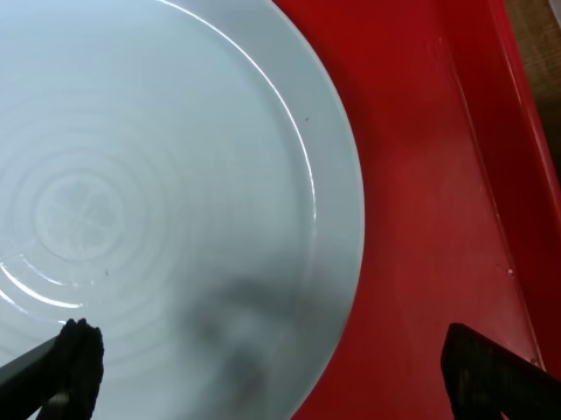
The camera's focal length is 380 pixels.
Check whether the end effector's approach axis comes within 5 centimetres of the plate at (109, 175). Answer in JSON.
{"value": false}
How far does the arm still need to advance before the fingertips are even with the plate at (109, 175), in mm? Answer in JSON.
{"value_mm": 52}
